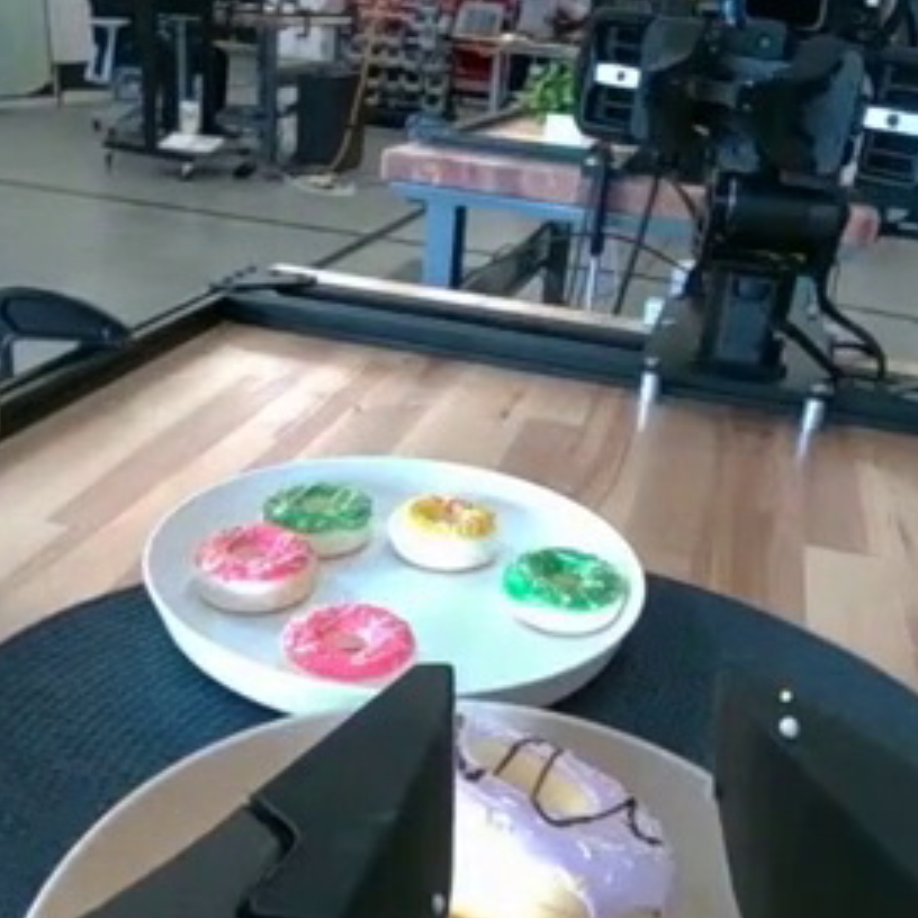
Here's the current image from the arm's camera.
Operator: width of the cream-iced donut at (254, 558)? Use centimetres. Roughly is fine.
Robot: 4 centimetres
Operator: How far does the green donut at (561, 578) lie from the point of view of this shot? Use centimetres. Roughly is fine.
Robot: 44 centimetres
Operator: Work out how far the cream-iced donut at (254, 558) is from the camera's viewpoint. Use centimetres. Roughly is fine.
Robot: 43 centimetres
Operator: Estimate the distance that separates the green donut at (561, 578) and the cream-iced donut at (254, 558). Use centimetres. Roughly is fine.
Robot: 12 centimetres
